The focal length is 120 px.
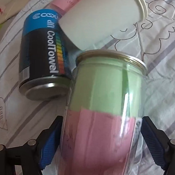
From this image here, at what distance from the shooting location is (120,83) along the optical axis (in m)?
0.075

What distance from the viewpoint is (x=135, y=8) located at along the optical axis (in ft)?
0.336

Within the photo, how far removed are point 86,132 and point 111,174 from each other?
3.5 cm

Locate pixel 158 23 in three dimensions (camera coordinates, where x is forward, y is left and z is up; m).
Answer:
(0.133, -0.098, 0.091)

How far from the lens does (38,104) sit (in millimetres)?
165

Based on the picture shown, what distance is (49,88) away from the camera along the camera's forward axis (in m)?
0.118

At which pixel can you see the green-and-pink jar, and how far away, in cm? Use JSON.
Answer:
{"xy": [104, 109], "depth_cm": 7.2}

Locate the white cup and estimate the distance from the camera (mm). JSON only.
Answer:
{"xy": [102, 17], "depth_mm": 114}

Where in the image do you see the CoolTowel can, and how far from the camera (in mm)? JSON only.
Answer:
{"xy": [41, 56], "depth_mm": 112}

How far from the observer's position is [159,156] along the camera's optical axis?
61mm

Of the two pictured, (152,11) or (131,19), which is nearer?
(131,19)

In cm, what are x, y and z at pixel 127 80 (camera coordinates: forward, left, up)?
(7.6, -2.6, 0.5)

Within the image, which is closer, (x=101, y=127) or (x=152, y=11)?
(x=101, y=127)

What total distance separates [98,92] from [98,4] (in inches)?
3.85

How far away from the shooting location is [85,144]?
0.069 m

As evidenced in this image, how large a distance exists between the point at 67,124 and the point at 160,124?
0.315ft

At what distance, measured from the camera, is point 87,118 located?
0.240ft

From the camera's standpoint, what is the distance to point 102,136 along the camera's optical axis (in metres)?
0.068

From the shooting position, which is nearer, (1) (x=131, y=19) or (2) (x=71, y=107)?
(2) (x=71, y=107)
